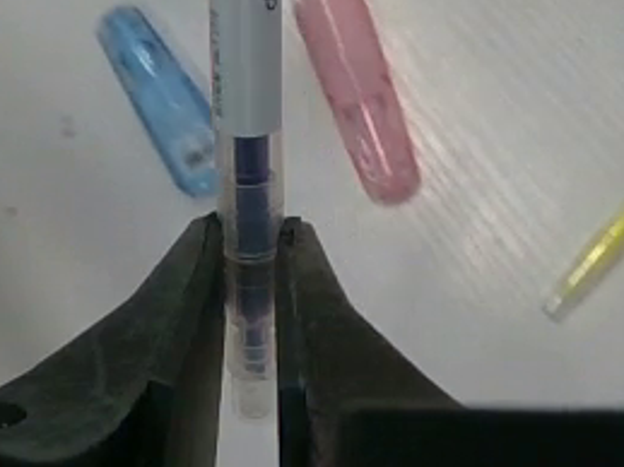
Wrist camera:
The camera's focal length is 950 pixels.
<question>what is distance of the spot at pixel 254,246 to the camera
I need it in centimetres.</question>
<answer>approximately 14.3 cm</answer>
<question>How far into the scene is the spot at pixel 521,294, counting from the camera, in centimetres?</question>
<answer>approximately 33.3 cm</answer>
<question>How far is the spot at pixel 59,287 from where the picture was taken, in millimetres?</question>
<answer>approximately 366 mm</answer>
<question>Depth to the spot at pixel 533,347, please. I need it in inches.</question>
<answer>approximately 13.0 in</answer>
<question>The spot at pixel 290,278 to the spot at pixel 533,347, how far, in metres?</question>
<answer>approximately 0.229 m</answer>
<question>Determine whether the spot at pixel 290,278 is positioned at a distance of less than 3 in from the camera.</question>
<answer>no</answer>
